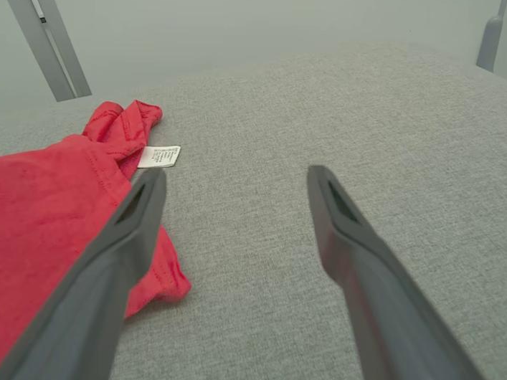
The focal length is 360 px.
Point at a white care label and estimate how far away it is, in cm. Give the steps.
Location: (160, 155)
Opposite edges: (140, 157), (177, 156)
Size in the image = sqrt((177 - 140)^2 + (157 - 156)^2) = 37 px
True size: about 3.1 cm
Depth = focal length * true size / size in the image = 360 * 3.1 / 37 = 30.2 cm
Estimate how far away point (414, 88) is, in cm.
34.0
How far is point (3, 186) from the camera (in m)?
0.223
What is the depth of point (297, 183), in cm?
25.0
